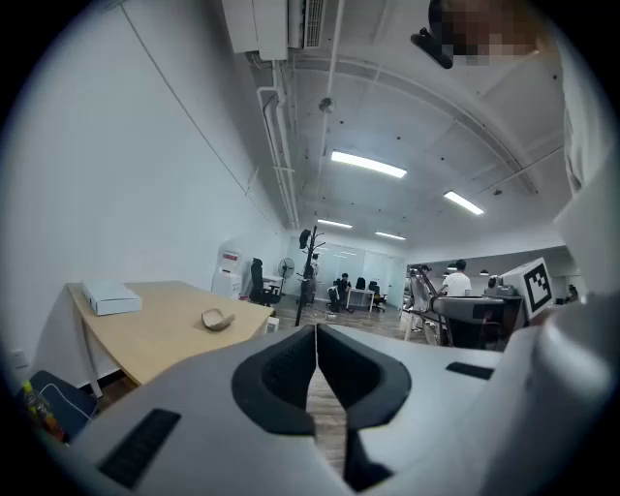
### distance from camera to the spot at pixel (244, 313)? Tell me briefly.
Roughly 0.88 meters from the viewpoint.

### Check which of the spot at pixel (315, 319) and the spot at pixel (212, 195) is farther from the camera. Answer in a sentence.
The spot at pixel (315, 319) is the more distant one.

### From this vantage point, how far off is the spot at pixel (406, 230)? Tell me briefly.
5.26 meters or so.

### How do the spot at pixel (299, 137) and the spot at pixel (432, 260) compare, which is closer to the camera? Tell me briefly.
Should be the spot at pixel (299, 137).

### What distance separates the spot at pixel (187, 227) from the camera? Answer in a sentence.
It's about 1.16 meters away.

